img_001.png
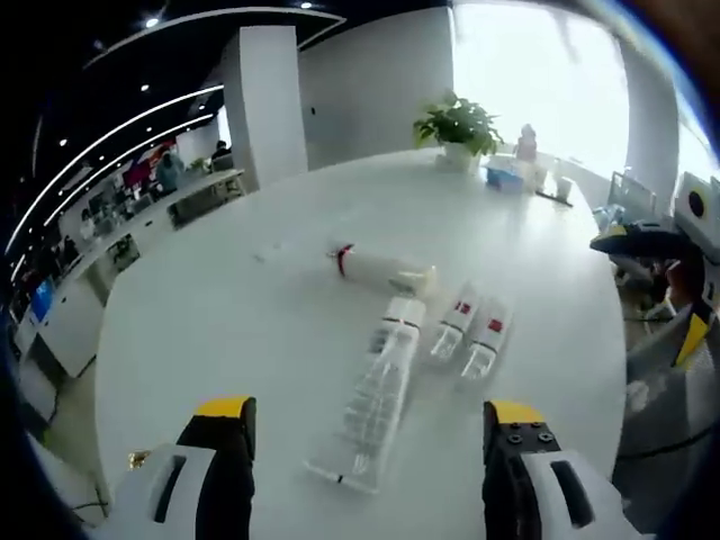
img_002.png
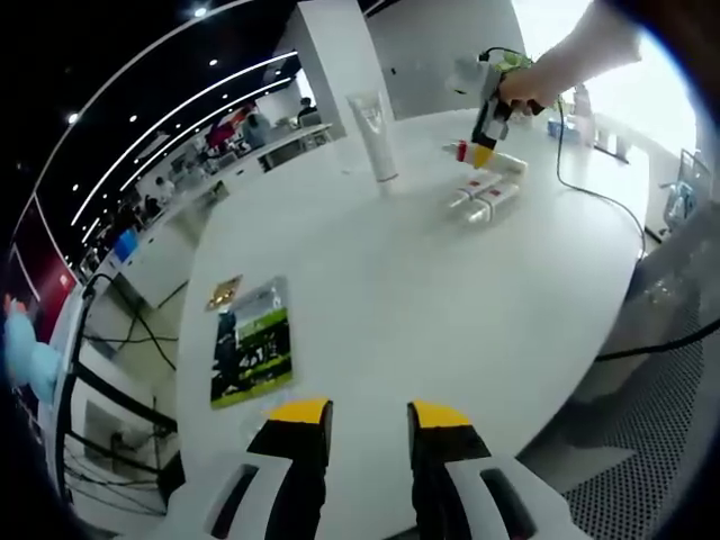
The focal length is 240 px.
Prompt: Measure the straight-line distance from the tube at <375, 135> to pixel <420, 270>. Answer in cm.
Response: 22

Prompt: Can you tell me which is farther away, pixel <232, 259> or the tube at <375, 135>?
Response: pixel <232, 259>

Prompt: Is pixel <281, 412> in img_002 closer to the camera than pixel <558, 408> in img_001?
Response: yes

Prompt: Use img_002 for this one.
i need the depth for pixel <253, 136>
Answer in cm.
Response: 263

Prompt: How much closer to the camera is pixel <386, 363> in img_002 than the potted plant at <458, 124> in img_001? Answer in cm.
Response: 54

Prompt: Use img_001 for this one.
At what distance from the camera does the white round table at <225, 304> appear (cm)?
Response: 31

